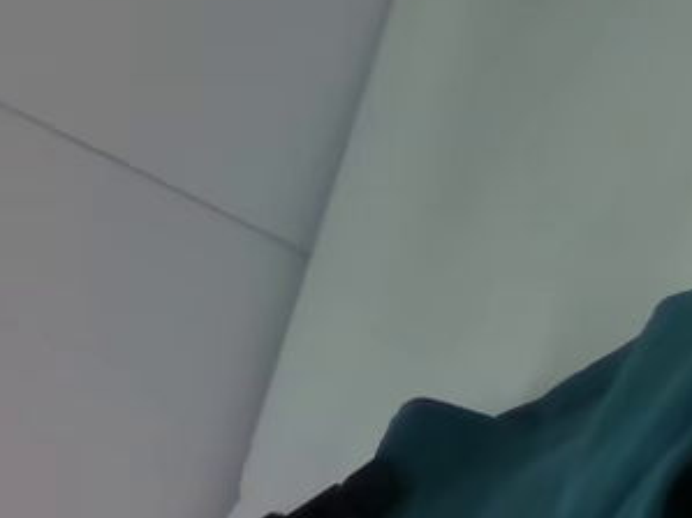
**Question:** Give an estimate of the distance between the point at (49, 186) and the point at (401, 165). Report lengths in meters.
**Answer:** 0.260

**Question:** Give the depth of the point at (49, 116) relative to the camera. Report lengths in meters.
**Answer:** 1.084

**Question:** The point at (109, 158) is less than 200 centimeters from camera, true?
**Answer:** Yes.

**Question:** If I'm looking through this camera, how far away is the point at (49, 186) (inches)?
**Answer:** 42.0

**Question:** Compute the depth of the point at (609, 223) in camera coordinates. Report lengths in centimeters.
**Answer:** 62.6

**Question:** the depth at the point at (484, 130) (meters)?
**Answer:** 0.865

